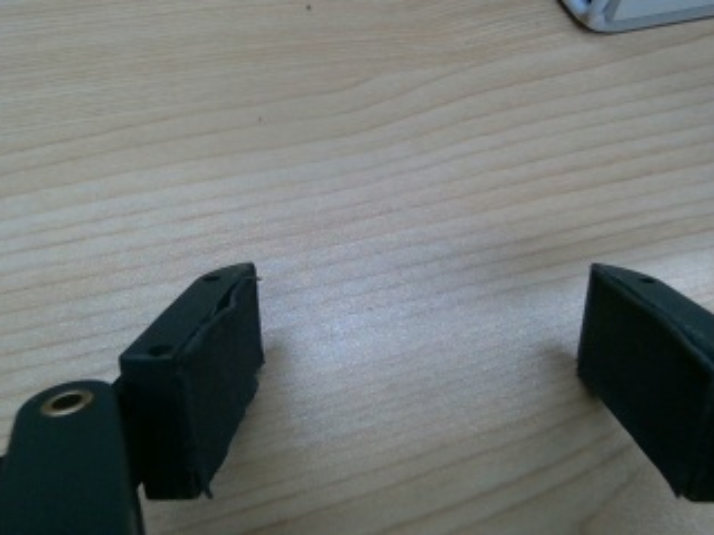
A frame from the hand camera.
From the viewpoint of this photo, the spot at pixel x=30, y=250 is 4.8 inches away.
Relative to the camera, the spot at pixel x=364, y=304 sits at a depth of 4.4 inches.
The scene depth at the spot at pixel x=351, y=70 is 6.0 inches.
The image puts the spot at pixel x=458, y=199 at a depth of 5.0 inches.
The camera's distance to the spot at pixel x=72, y=181 comes out to 5.2 inches.
The camera's distance to the spot at pixel x=177, y=346 comes out to 2.5 inches.
From the viewpoint of this photo, the spot at pixel x=331, y=424 is 3.9 inches away.
The 3D distance between the spot at pixel x=458, y=199 and the spot at pixel x=351, y=70 comes to 2.3 inches.
